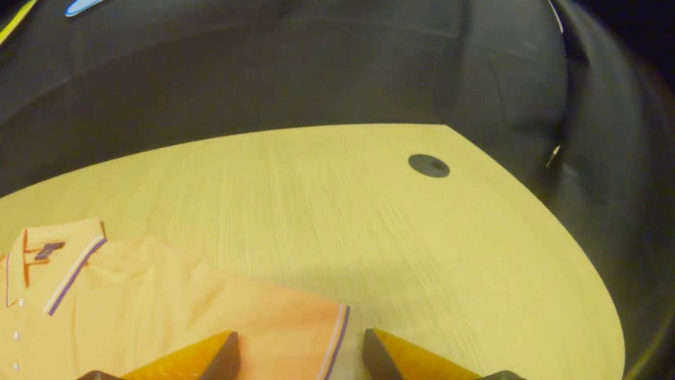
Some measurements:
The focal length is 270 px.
Checking: how far is the bench seen at (x=350, y=194) from my camera right now?
[1] 41 cm
[2] 24 cm
[3] 119 cm
[4] 70 cm

2

distance from camera to point (x=92, y=251)?
[1] 15 cm
[2] 8 cm

1

Farther one, point (x=268, y=56) or the shirt seen at (x=146, y=317)?
[1] point (x=268, y=56)
[2] the shirt seen at (x=146, y=317)

1

Find the distance between the bench seen at (x=350, y=194) and the shirt seen at (x=146, y=317).
[1] 4 cm
[2] 20 cm
[3] 10 cm

2

